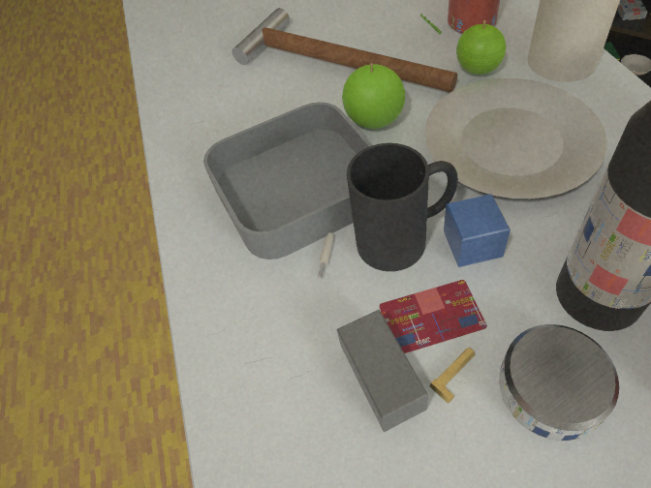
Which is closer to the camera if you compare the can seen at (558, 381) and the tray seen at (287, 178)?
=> The can, I think.
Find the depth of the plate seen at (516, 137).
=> 563 mm, roughly.
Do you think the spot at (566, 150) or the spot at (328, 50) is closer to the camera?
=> The spot at (566, 150), I think.
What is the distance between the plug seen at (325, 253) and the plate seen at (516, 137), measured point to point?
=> The distance is about 266 mm.
